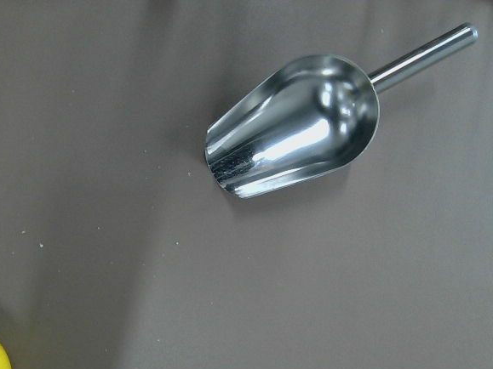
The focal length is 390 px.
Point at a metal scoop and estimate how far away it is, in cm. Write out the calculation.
Pixel: (298, 127)
Edges: (309, 56), (371, 139)
Size in pixels = sqrt((371 - 309)^2 + (139 - 56)^2) = 104 px
True size ≈ 8.7 cm
Depth = focal length * true size / size in pixels = 390 * 8.7 / 104 = 32.6 cm
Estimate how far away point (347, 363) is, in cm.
35.9
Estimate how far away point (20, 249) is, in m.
0.34
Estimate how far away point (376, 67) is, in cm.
36.8
